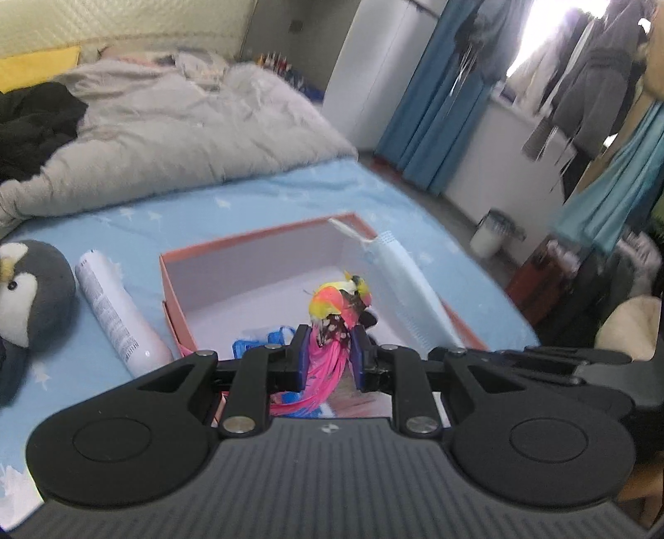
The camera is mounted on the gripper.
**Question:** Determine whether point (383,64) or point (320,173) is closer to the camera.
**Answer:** point (320,173)

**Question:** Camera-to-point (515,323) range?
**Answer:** around 632 millimetres

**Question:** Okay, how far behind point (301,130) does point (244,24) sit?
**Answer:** around 525 millimetres

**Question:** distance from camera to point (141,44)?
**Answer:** around 1111 millimetres

